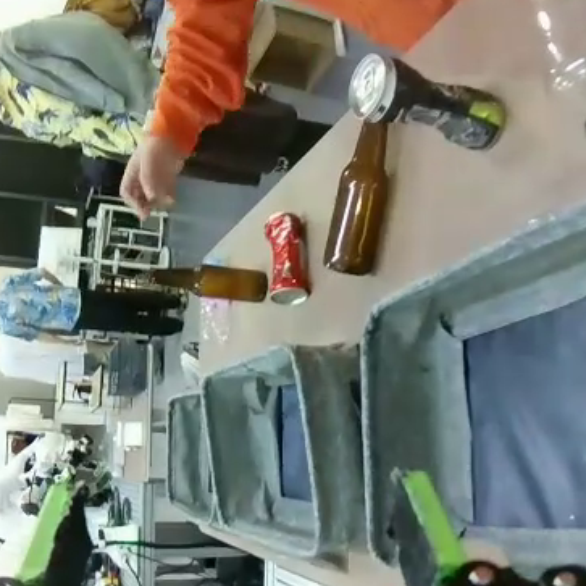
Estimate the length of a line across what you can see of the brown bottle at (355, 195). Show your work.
True size ≈ 5.3 cm
Edges: (338, 192), (386, 202)
Apparent size = √((386 − 338)² + (202 − 192)²) = 49 px
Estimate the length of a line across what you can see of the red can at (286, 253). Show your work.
True size ≈ 12.8 cm
Edges: (283, 211), (290, 303)
Apparent size = √((290 − 283)² + (303 − 211)²) = 92 px
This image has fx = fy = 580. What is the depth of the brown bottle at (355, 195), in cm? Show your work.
Depth = focal length × true size ÷ apparent size = 580 × 5.3 ÷ 49 = 62.7 cm
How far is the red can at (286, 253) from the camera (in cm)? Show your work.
Depth = focal length × true size ÷ apparent size = 580 × 12.8 ÷ 92 = 80.7 cm
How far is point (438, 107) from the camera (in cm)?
42.5
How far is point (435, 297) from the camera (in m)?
0.444
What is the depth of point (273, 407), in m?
0.819
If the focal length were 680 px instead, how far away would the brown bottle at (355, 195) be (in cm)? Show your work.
Depth = focal length × true size ÷ apparent size = 680 × 5.3 ÷ 49 = 73.6 cm
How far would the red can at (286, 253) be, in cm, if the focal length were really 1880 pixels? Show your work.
Depth = focal length × true size ÷ apparent size = 1880 × 12.8 ÷ 92 = 261.6 cm
